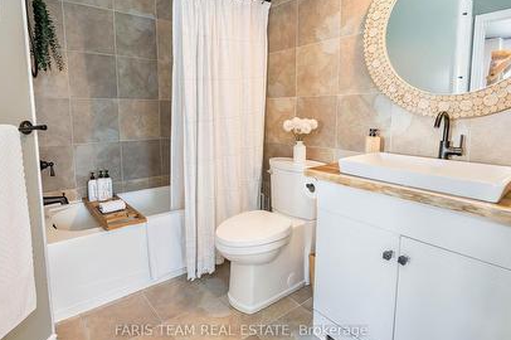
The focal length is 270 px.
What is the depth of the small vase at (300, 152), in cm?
179.3
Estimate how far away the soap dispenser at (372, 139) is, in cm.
152.0
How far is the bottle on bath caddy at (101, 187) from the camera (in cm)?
213.5
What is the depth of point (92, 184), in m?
2.127
